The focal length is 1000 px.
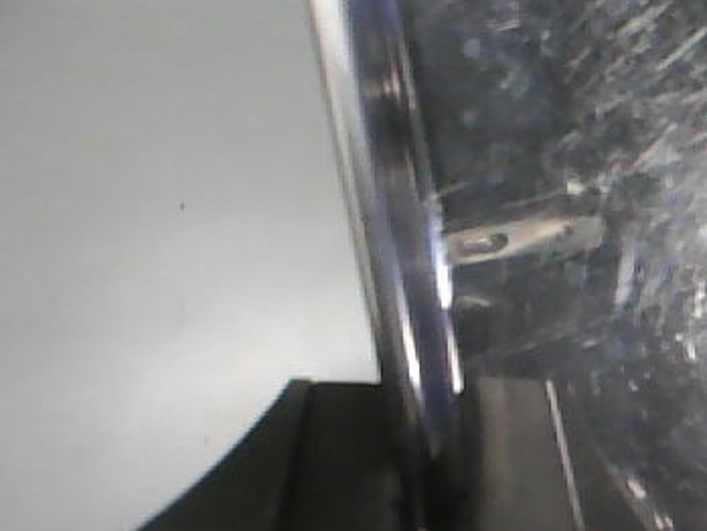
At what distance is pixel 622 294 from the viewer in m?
0.16

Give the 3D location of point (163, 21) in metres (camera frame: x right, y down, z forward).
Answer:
(-0.203, -0.262, 1.079)

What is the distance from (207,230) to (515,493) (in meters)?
1.02

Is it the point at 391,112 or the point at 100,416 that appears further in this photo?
the point at 100,416

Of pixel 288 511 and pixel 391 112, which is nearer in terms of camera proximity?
pixel 288 511

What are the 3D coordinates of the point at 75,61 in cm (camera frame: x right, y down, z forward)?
(-29.0, -21.4, 106.5)

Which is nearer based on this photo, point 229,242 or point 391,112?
point 391,112

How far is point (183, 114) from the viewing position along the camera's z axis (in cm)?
107.0

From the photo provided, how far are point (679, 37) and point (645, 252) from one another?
0.04 metres

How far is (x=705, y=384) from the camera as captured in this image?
163 mm

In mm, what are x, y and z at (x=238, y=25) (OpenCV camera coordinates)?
(-126, -263, 1096)

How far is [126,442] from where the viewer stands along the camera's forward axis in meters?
1.25

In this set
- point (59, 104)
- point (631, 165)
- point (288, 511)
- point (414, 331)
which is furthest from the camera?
point (59, 104)

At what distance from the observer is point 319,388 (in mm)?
113

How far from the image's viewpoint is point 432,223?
0.15 metres

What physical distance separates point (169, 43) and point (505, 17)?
0.97 meters

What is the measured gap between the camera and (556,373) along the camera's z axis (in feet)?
0.52

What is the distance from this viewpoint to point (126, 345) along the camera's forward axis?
1238mm

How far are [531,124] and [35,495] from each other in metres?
1.15

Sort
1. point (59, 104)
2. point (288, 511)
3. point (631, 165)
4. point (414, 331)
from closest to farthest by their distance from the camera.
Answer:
point (288, 511) → point (414, 331) → point (631, 165) → point (59, 104)

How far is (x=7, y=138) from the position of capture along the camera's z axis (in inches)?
42.50

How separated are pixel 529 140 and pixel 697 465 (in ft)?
0.20

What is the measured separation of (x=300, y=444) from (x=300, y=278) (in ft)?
3.65
